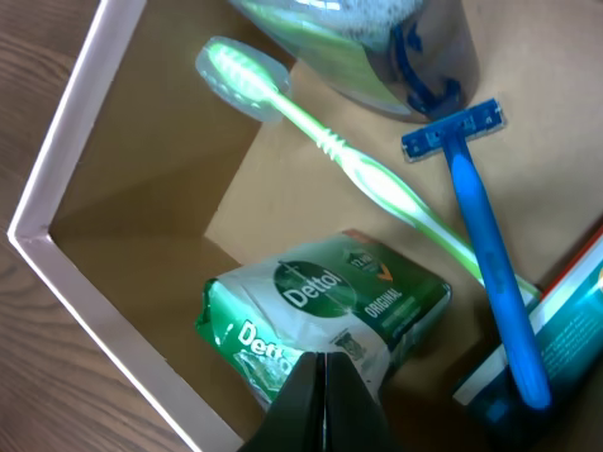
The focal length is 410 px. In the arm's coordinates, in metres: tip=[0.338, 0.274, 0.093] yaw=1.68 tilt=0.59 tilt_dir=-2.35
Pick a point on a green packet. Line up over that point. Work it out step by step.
Green packet: at (337, 296)
Spot straight below the gripper: (349, 351)
Error right in the picture ~ -0.005 m
Error up in the picture ~ 0.015 m
Picture right, in the arm's axes = (cos(yaw), sin(yaw)) = (cos(1.68), sin(1.68)) = (-0.109, 0.994)
Picture up, in the arm's axes = (-sin(yaw), cos(yaw)) = (-0.994, -0.109)
Move = error right * picture right + error up * picture up = -0.005 * (-0.109, 0.994) + 0.015 * (-0.994, -0.109) = (-0.014, -0.007) m
Target = tip + move = (0.338, 0.274) + (-0.014, -0.007) = (0.324, 0.267) m
Length of the move = sqrt((-0.014)**2 + (-0.007)**2) = 0.016 m
Lined up already (within 0.02 m)? 0.016 < 0.02, so yes
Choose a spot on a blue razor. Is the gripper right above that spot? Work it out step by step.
Blue razor: at (446, 134)
Spot straight below the gripper: (349, 351)
Error right in the picture ~ 0.019 m
Error up in the picture ~ 0.075 m
Picture right, in the arm's axes = (cos(yaw), sin(yaw)) = (cos(1.68), sin(1.68)) = (-0.109, 0.994)
Picture up, in the arm's axes = (-sin(yaw), cos(yaw)) = (-0.994, -0.109)
Move = error right * picture right + error up * picture up = 0.019 * (-0.109, 0.994) + 0.075 * (-0.994, -0.109) = (-0.077, 0.011) m
Target = tip + move = (0.338, 0.274) + (-0.077, 0.011) = (0.261, 0.285) m
Length of the move = sqrt((-0.077)**2 + 0.011**2) = 0.078 m
Lined up (within 0.02 m)? 0.078 >= 0.02, so no
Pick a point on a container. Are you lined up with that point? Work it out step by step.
Container: at (171, 189)
Spot straight below the gripper: (349, 351)
Error right in the picture ~ -0.102 m
Error up in the picture ~ 0.054 m
Picture right, in the arm's axes = (cos(yaw), sin(yaw)) = (cos(1.68), sin(1.68)) = (-0.109, 0.994)
Picture up, in the arm's axes = (-sin(yaw), cos(yaw)) = (-0.994, -0.109)
Move = error right * picture right + error up * picture up = -0.102 * (-0.109, 0.994) + 0.054 * (-0.994, -0.109) = (-0.043, -0.107) m
Target = tip + move = (0.338, 0.274) + (-0.043, -0.107) = (0.295, 0.167) m
Length of the move = sqrt((-0.043)**2 + (-0.107)**2) = 0.115 m
Lined up (within 0.02 m)? 0.115 >= 0.02, so no
